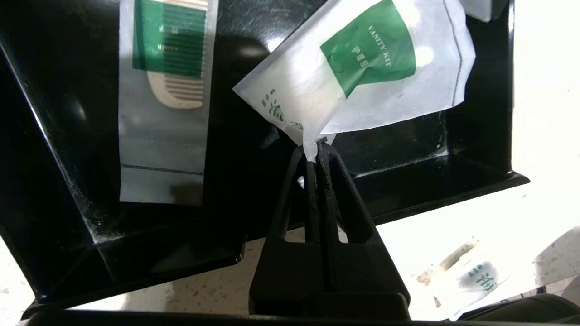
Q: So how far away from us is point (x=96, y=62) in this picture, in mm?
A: 130mm
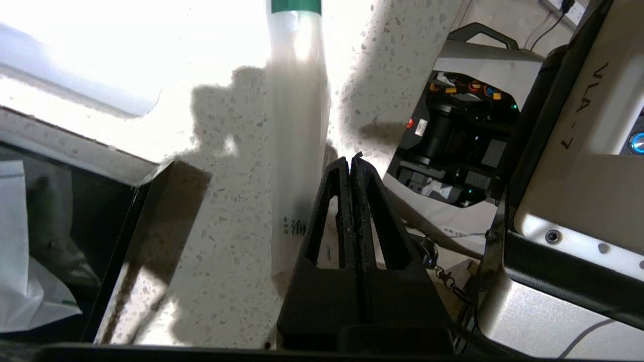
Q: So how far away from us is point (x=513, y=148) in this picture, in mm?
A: 347mm
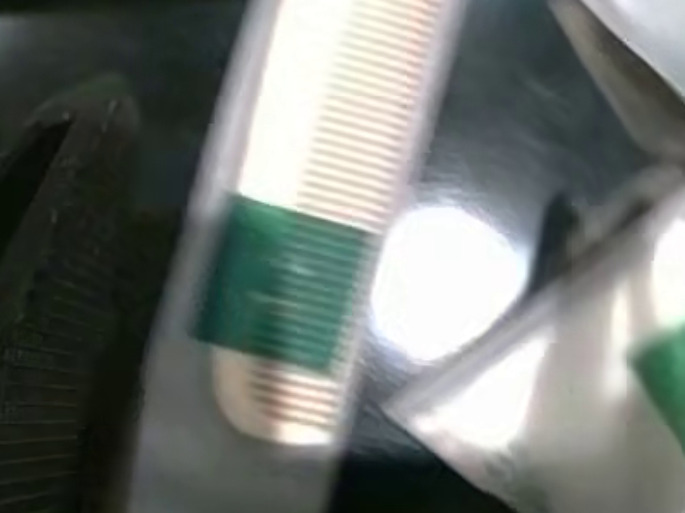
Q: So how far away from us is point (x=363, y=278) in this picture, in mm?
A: 213mm
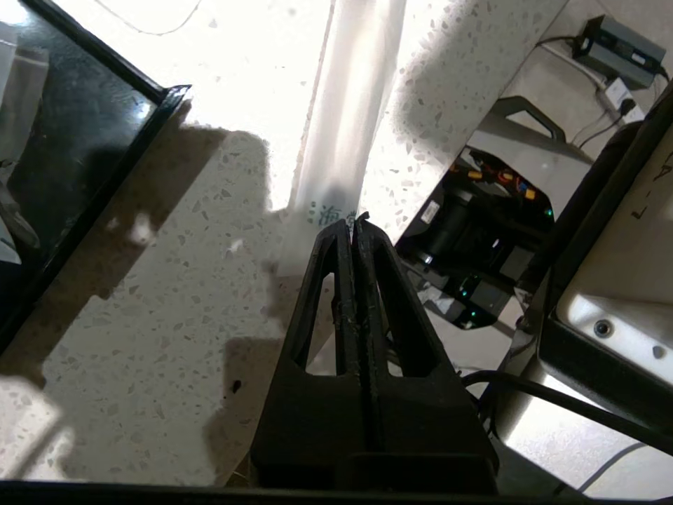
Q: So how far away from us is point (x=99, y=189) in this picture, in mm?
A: 172mm
